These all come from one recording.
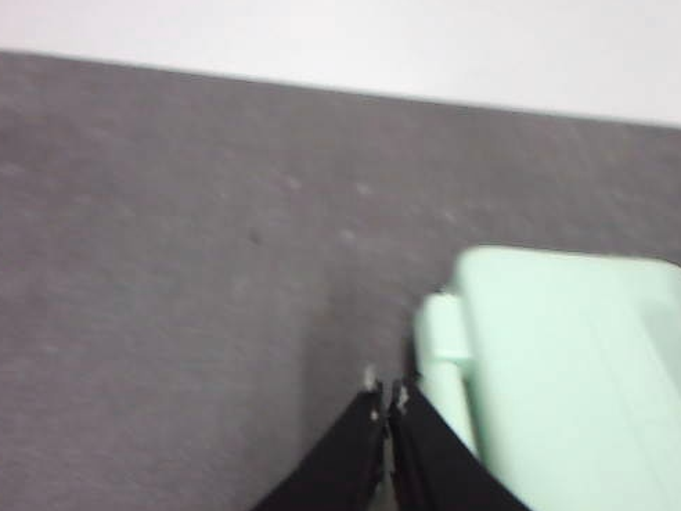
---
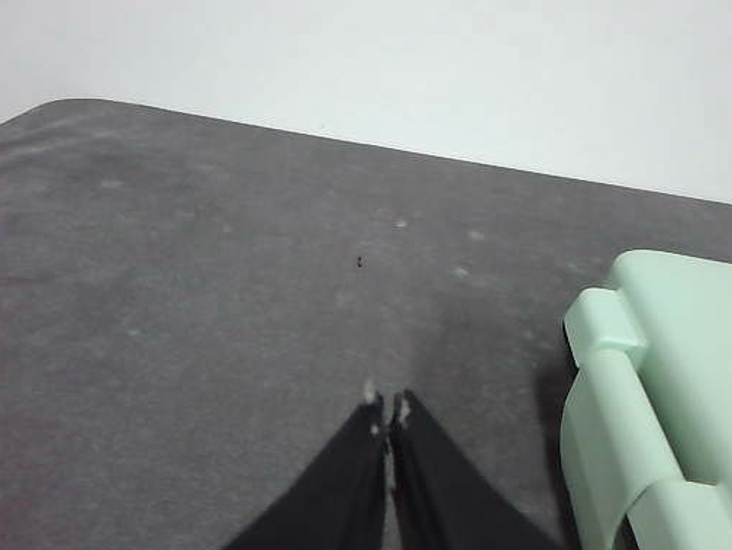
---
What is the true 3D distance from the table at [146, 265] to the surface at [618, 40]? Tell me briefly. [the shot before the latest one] ~55.7 cm
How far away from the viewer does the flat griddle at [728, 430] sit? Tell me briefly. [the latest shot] About 22.3 cm.
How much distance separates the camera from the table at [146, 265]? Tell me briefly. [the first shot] 47.7 cm.
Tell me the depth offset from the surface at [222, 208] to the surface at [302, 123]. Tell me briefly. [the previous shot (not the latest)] 12.1 cm more distance.
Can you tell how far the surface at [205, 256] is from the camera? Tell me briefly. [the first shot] Maybe 48.9 cm.
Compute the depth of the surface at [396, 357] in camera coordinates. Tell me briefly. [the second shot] 38.1 cm.
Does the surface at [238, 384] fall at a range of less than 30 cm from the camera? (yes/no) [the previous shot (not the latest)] no
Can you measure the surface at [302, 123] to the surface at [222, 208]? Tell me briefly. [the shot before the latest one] Just about 16.6 cm.
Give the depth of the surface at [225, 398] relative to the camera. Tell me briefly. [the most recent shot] Depth: 33.2 cm.
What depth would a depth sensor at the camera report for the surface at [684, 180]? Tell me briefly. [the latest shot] 71.0 cm or so.
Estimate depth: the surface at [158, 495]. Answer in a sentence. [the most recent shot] It's 27.7 cm away.
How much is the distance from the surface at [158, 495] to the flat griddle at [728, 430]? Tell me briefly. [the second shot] Around 21.9 cm, point to point.
